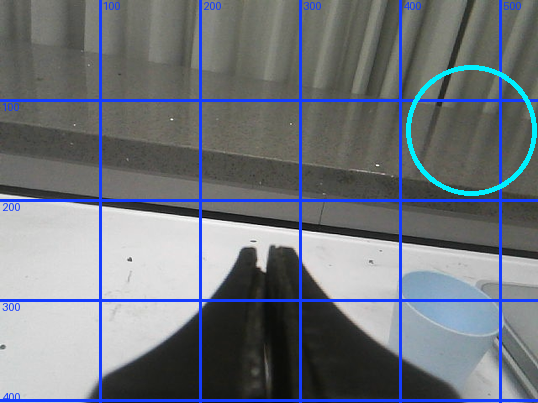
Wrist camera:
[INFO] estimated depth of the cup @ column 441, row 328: 11 inches
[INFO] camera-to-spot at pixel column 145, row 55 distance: 43 inches
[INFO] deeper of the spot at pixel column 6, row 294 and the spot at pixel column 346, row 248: The spot at pixel column 346, row 248
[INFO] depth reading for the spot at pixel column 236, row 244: 20 inches
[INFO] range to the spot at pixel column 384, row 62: 44 inches
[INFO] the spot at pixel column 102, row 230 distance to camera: 19 inches
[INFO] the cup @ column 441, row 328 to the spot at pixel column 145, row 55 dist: 40 inches
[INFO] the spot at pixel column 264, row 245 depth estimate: 20 inches
